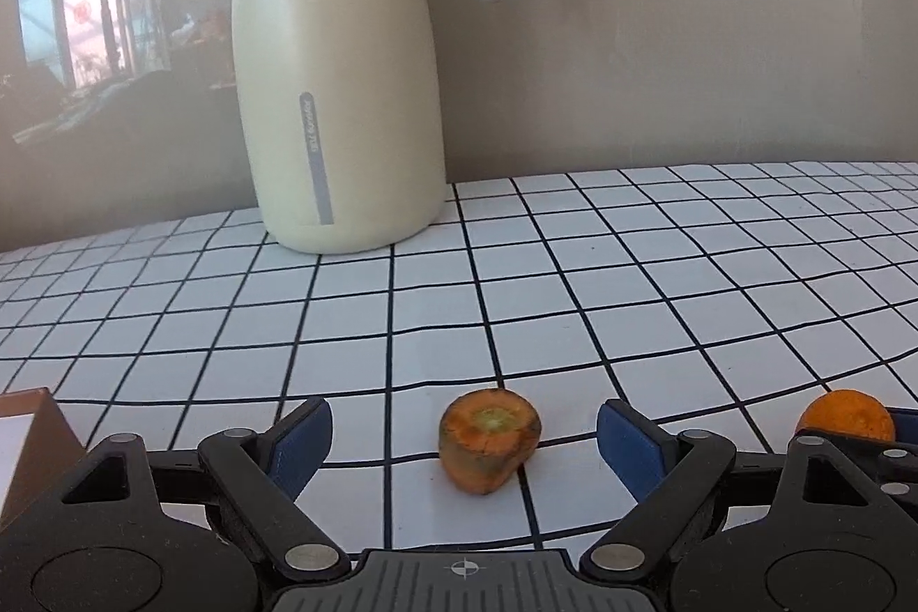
The breadth of the carrot stub at (491, 431) is about 1.4 inches.
The camera sees the cream thermos jug at a depth of 10.1 inches.
